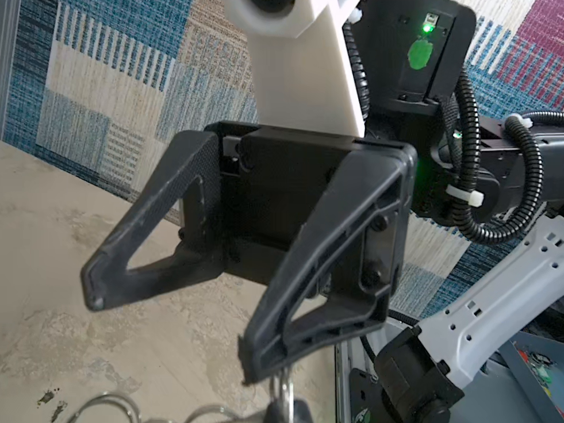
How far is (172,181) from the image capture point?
0.148 m

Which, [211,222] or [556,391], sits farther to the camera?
[556,391]

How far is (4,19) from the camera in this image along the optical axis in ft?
2.153

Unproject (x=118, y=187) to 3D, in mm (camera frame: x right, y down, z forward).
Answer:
(-323, -47, 768)

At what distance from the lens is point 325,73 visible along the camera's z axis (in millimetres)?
152

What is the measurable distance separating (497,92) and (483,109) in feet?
0.102

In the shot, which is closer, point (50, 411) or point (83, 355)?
point (50, 411)

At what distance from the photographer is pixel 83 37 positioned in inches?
26.11

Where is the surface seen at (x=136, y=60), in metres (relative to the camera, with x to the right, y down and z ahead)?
(-0.253, -0.248, 0.667)

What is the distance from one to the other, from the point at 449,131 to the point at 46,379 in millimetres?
422

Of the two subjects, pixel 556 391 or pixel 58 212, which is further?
pixel 556 391

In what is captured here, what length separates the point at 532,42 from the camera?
582 millimetres

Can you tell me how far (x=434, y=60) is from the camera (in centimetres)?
21.5

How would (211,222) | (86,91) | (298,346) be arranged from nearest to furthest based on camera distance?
(298,346), (211,222), (86,91)

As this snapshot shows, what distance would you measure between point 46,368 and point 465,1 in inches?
27.72

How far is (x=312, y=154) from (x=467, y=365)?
354 mm

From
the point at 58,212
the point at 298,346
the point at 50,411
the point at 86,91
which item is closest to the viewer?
the point at 298,346

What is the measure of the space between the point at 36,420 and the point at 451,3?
449 millimetres

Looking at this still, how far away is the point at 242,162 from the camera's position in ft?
0.567

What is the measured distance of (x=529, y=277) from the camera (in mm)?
397

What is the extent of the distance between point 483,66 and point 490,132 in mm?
394

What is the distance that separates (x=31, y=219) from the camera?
56.1 centimetres

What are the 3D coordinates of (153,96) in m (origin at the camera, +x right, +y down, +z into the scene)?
(-0.231, -0.195, 0.689)
